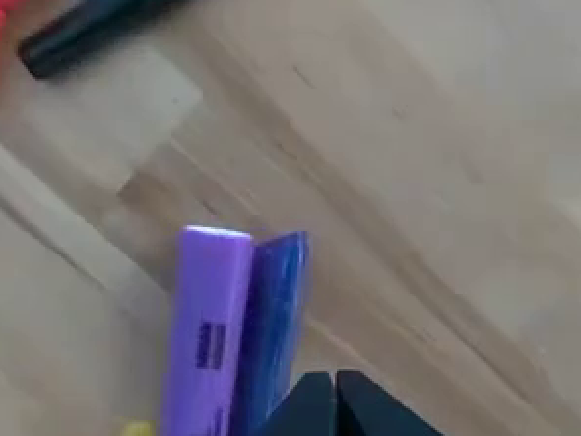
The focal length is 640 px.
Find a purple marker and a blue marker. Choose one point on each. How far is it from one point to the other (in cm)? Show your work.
Purple marker: pixel (203, 365), depth ≈ 15.4 cm
Blue marker: pixel (270, 336), depth ≈ 16.1 cm
Difference in the image plane ≈ 1.7 cm
Depth difference = 16.1 - 15.4 = 0.7 cm
Total distance = √(difference in the image plane² + depth difference²) = √(1.7² + 0.7²) = 1.8 cm
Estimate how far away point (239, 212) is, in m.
0.166
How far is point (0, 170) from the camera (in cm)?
15.9
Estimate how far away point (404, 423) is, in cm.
8.3
